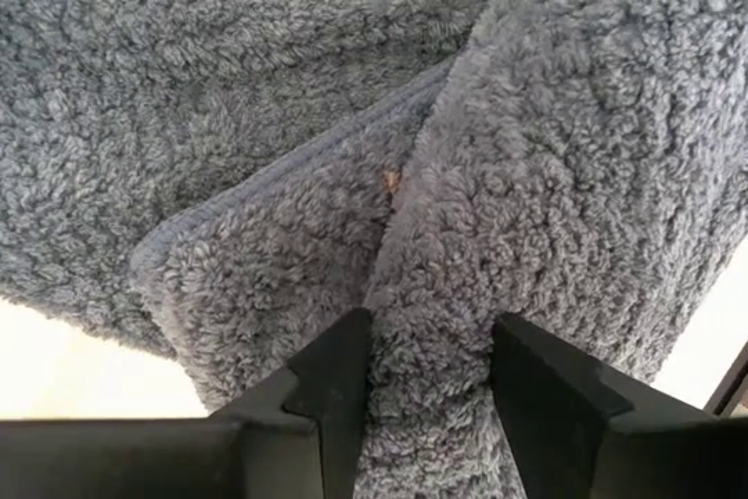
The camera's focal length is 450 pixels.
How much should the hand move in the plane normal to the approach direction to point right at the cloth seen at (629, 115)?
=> right by 4.3 centimetres, up by 5.0 centimetres
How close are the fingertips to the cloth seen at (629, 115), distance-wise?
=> about 6.7 centimetres
